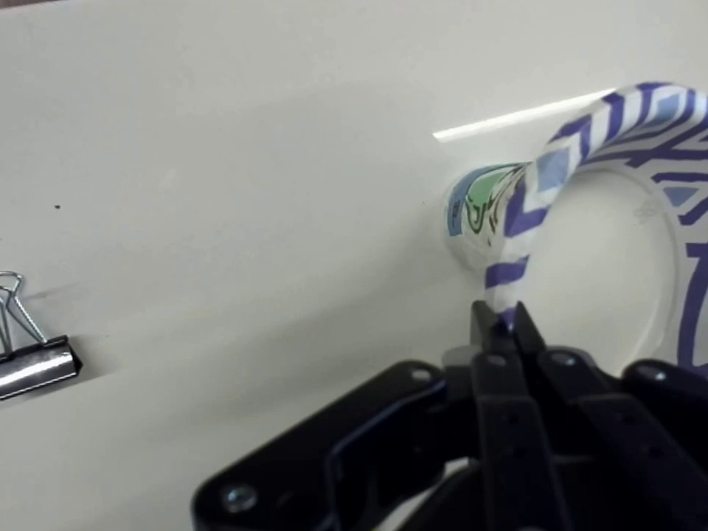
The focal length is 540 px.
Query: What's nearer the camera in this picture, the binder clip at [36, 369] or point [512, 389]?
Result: point [512, 389]
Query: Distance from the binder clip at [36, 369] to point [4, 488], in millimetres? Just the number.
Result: 73
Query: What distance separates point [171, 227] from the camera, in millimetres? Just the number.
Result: 277
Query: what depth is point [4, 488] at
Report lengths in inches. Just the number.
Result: 11.3
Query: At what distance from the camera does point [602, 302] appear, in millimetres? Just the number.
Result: 207
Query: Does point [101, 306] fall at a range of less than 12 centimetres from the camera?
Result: No
